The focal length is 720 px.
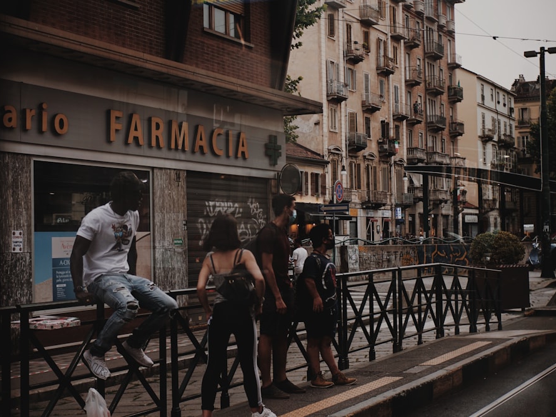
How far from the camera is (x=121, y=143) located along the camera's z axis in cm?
485

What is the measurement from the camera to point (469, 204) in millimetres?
18323

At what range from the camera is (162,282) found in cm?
534

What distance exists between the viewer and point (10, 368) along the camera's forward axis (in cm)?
417

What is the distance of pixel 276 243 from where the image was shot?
5762 mm

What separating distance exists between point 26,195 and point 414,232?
18.4 metres

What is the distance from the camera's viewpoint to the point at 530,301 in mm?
17326

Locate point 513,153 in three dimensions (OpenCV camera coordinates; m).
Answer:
(5.83, -1.36, 17.86)

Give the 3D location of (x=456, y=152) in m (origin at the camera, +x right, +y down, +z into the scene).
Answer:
(2.68, -0.85, 10.83)

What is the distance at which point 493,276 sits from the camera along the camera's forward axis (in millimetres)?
13730

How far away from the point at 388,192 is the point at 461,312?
90.5 inches

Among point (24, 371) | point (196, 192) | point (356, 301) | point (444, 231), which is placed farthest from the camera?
point (444, 231)

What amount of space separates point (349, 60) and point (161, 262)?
446cm

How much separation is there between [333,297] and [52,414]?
8.33 ft

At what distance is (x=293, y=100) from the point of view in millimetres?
6612

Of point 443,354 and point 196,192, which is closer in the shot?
point 196,192

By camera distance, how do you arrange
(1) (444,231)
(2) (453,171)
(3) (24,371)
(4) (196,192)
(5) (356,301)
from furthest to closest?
(1) (444,231) → (2) (453,171) → (5) (356,301) → (4) (196,192) → (3) (24,371)

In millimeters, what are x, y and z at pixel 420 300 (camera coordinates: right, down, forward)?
(1810, 1167, 9153)

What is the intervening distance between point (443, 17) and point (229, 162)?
4511 mm

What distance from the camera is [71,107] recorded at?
452cm

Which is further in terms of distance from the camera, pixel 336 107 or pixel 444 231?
pixel 444 231

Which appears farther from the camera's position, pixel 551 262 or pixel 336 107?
pixel 551 262

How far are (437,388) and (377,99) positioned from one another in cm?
377
